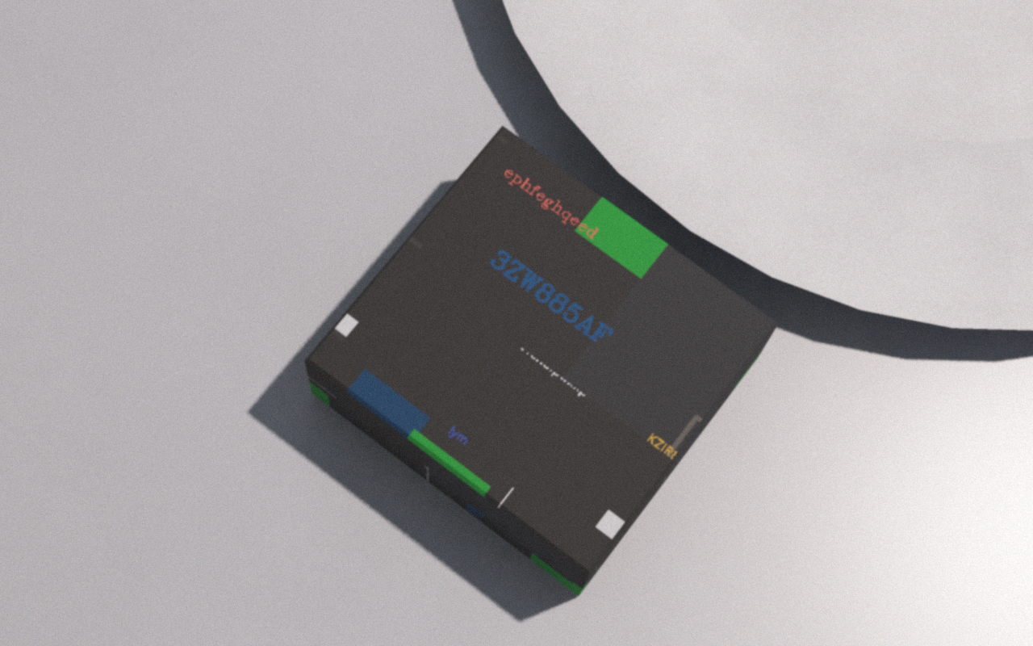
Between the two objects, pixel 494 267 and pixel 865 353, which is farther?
pixel 865 353

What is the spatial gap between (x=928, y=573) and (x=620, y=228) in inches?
4.16

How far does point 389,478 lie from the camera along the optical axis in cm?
41.1

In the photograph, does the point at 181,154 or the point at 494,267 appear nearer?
the point at 494,267

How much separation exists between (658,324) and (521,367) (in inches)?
1.25

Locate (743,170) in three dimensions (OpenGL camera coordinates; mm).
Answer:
(54, 36, -425)

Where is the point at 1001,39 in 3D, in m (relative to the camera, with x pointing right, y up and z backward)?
(0.121, 0.070, -0.448)

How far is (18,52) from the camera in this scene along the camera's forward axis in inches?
17.29

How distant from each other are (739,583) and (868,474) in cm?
4.0

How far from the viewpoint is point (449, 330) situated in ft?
1.291

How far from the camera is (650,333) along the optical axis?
395mm

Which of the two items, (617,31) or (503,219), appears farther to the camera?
(617,31)

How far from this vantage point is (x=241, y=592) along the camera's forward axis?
15.80 inches

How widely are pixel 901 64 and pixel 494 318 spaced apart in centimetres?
12.8

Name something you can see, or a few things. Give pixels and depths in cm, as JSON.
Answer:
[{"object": "box", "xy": [538, 358], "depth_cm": 39.2}]

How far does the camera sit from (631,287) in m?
0.398

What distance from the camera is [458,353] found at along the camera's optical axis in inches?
15.43

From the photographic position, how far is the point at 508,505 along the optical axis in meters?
0.382
